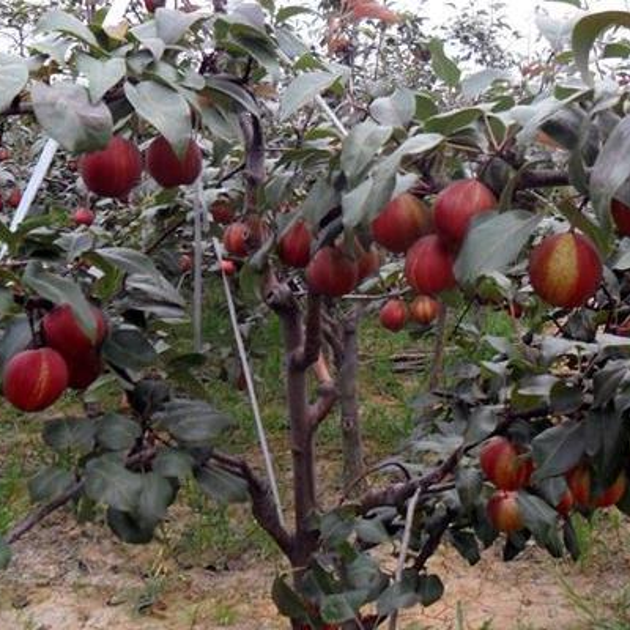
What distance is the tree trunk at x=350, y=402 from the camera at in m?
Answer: 2.90
